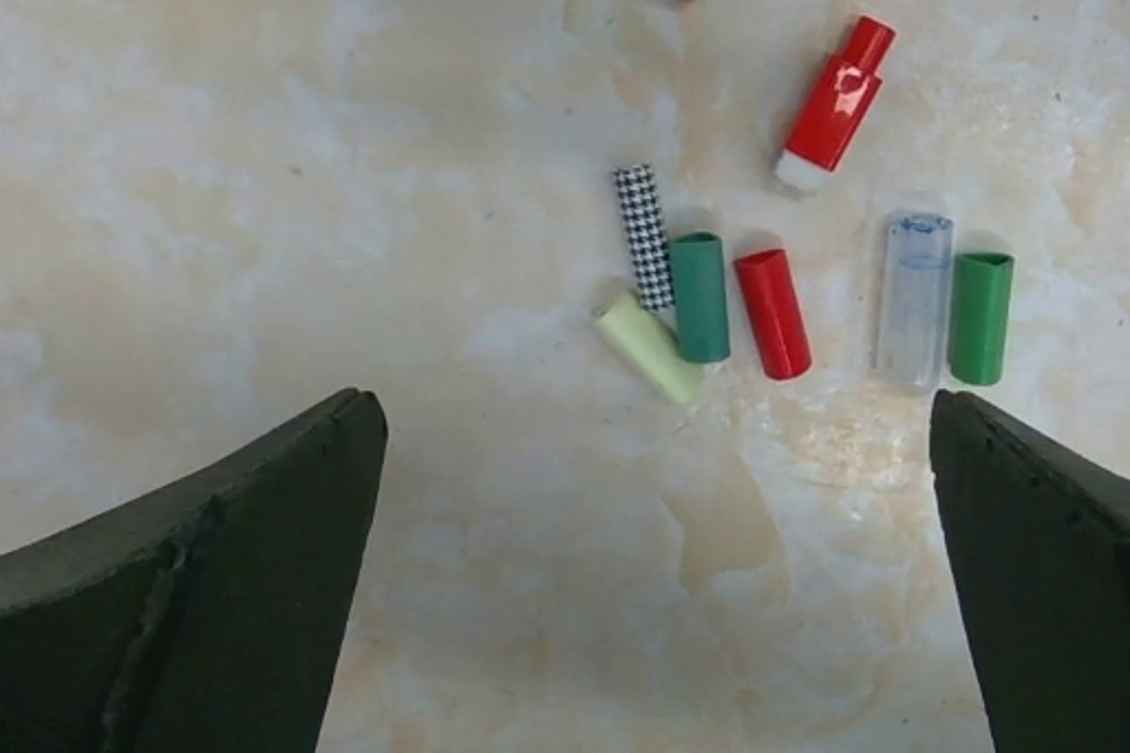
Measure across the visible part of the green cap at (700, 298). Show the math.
Physical size ≈ 3.2 cm
Endpoints: (694, 232), (707, 362)
Size in pixels = sqrt((707 - 694)^2 + (362 - 232)^2) = 131 px
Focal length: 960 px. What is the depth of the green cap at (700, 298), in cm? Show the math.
Distance from the camera = focal length * physical size / size in pixels = 960 * 3.2 / 131 = 23.5 cm
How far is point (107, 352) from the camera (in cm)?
26.3
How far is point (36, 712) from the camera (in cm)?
6.6
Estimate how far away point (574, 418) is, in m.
0.252
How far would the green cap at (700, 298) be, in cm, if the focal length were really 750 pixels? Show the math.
Distance from the camera = focal length * physical size / size in pixels = 750 * 3.2 / 131 = 18.3 cm
